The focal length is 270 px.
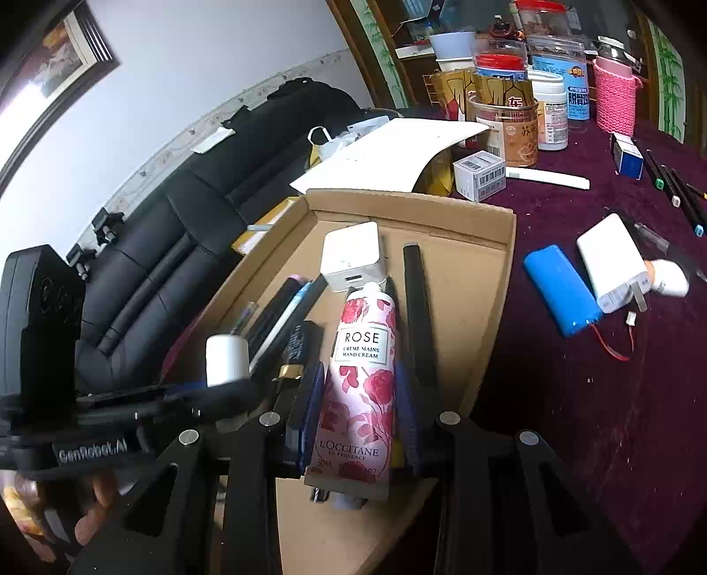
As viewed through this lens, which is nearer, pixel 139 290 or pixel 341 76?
pixel 139 290

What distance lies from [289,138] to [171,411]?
1.192 metres

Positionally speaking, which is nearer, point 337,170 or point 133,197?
point 337,170

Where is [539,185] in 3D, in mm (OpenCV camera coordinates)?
(196, -121, 222)

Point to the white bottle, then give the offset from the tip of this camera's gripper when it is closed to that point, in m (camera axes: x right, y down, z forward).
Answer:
(226, 357), offset (-0.072, -0.004, 0.007)

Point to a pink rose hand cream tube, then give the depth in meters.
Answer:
(360, 381), 0.110 meters

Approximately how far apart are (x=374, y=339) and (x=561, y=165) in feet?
1.051

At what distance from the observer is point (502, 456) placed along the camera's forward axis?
6.1cm

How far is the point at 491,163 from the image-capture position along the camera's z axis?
0.215m

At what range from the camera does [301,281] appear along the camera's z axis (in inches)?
8.64

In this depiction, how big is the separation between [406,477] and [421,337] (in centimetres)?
8.1

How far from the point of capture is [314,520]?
0.378ft

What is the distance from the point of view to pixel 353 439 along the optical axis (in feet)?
0.329

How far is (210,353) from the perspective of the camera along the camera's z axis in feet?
0.451

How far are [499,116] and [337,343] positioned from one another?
0.269m

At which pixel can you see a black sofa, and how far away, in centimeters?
[168, 248], 81.2 centimeters

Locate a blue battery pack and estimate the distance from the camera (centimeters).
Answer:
(561, 297), 13.7 centimeters

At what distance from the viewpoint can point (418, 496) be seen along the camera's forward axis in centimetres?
8.8

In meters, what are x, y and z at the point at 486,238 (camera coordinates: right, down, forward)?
(0.099, -0.046, 0.185)

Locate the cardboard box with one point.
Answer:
[477, 230]

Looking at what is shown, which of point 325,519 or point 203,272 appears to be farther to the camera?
point 203,272

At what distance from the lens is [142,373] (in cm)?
75.3

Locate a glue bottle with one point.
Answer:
(670, 277)
